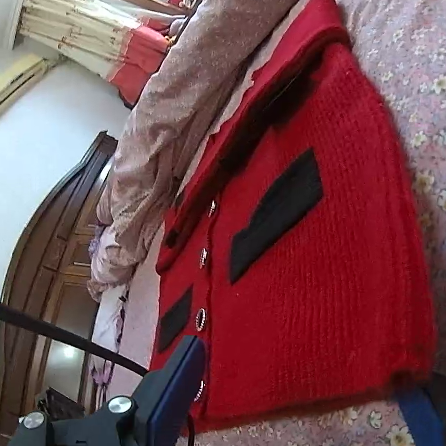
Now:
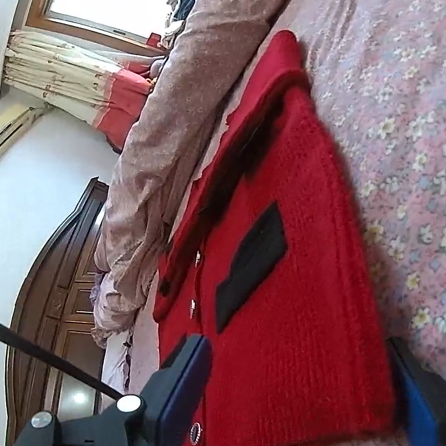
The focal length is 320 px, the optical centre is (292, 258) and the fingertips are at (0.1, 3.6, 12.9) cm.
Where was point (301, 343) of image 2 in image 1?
[334, 293]
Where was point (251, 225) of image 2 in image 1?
[279, 173]
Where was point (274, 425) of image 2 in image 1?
[295, 381]
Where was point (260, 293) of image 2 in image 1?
[286, 241]
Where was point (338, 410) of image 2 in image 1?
[374, 364]
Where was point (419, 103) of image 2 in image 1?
out of view
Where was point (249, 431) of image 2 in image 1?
[261, 387]
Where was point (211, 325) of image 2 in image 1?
[222, 276]
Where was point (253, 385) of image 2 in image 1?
[275, 337]
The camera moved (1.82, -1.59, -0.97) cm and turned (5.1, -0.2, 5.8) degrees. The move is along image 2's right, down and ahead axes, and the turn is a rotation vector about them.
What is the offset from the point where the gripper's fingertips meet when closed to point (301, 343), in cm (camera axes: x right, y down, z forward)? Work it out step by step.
Match in image 1: (334, 293)
Lens distortion: small
With the camera's turn undone = (334, 293) rotated by (-5.1, 0.2, -5.8) degrees = (341, 318)
Parallax in x = 341 - 301 = 40 px
Pixels from centre = 341 - 292 = 49 px
Depth = (focal length * move right - pixels from centre * move ahead) / parallax = (320 * 1.82 - 49 * (-0.97)) / 40 = (582.4 - (-47.53)) / 40 = 629.93 / 40 = 15.7 cm
Right of the camera = (x - centre x) * depth / focal length = (301 - 292) * 15.7 / 320 = 0.4 cm
Down from the camera = (y - centre y) * depth / focal length = (343 - 258) * 15.7 / 320 = 4.2 cm
Offset = (right, down, depth) - fingertips = (0.4, 4.2, 15.7) - (0.1, 3.6, 12.9) = (0.3, 0.6, 2.8) cm
Between the fingers? no
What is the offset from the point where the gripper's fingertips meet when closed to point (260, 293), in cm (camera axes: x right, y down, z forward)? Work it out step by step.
Match in image 1: (286, 241)
Lens distortion: small
With the camera's turn undone = (286, 241) rotated by (-5.1, 0.2, -5.8) degrees = (287, 270)
Parallax in x = 287 - 260 = 27 px
Pixels from centre = 287 - 292 = -5 px
Depth = (focal length * move right - pixels from centre * move ahead) / parallax = (320 * 1.82 - (-5) * (-0.97)) / 27 = (582.4 - 4.85) / 27 = 577.55 / 27 = 21.4 cm
Right of the camera = (x - centre x) * depth / focal length = (260 - 292) * 21.4 / 320 = -2.1 cm
Down from the camera = (y - centre y) * depth / focal length = (293 - 258) * 21.4 / 320 = 2.3 cm
Offset = (right, down, depth) - fingertips = (-2.1, 2.3, 21.4) - (0.1, 3.6, 12.9) = (-2.2, -1.3, 8.5) cm
Between the fingers? no
